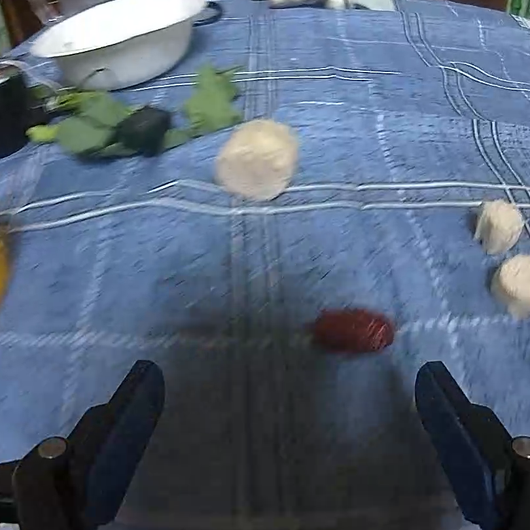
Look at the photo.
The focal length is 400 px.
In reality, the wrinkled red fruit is 0.6 inches wide.
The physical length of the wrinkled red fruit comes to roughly 1.1 inches.
